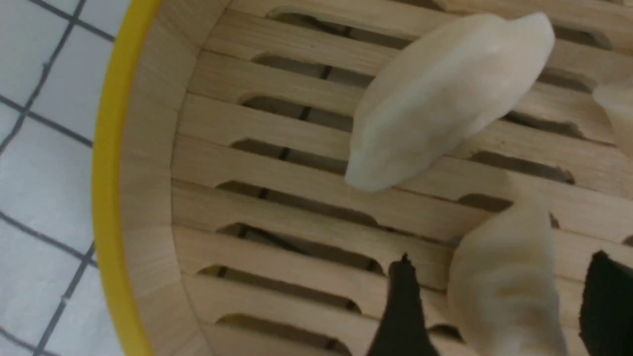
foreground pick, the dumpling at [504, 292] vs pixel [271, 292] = dumpling at [504, 292]
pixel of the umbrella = Not in frame
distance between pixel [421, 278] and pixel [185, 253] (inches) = 3.0
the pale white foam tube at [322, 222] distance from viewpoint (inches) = Not in frame
